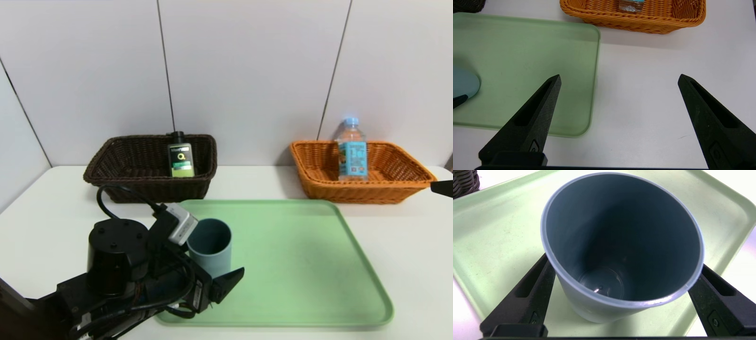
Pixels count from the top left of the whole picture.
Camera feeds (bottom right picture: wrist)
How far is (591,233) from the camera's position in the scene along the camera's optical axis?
0.11 meters

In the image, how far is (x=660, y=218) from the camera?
0.09 m

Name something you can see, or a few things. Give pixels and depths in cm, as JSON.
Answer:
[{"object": "cup", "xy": [618, 240], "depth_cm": 12.4}]

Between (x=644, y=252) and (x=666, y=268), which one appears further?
(x=644, y=252)

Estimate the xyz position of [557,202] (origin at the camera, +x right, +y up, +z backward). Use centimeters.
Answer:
(-2.2, 2.5, -7.1)

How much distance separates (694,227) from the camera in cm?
7.0

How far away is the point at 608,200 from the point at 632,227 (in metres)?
0.03

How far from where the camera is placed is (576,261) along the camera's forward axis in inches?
4.88

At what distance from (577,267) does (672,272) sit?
0.08 metres

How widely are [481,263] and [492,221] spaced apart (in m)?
0.06

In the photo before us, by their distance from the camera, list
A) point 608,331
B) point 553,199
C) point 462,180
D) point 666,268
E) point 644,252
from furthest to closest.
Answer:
point 462,180
point 608,331
point 644,252
point 666,268
point 553,199

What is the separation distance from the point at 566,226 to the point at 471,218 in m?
0.16

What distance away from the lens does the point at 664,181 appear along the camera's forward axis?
264 mm

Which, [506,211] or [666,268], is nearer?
[666,268]

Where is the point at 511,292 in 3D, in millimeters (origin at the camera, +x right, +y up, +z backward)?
(-46, -18, -75)

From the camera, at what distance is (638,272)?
0.13 meters

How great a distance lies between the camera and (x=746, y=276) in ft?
0.63

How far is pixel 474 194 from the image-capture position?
179mm
